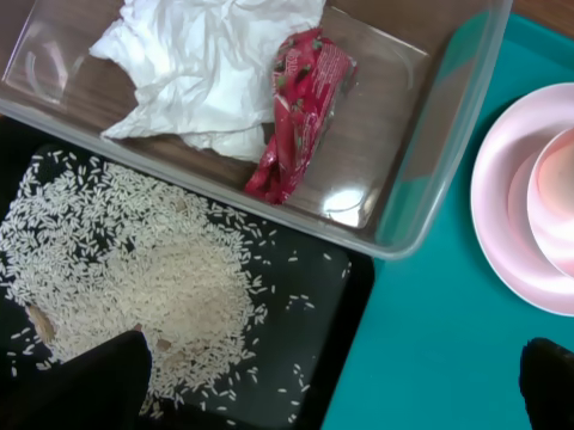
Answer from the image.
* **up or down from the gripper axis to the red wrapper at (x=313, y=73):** Up.
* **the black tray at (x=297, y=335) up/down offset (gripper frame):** Down by 14.2 cm.
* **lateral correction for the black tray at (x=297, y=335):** Left.
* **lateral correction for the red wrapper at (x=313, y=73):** Left.
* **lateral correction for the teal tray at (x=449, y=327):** Right.
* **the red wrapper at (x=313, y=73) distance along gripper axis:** 20.5 cm.
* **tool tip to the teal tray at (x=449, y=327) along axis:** 17.1 cm.
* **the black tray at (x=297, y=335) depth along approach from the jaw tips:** 15.8 cm.
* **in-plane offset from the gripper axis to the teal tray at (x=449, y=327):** Right by 9.1 cm / down by 14.7 cm.
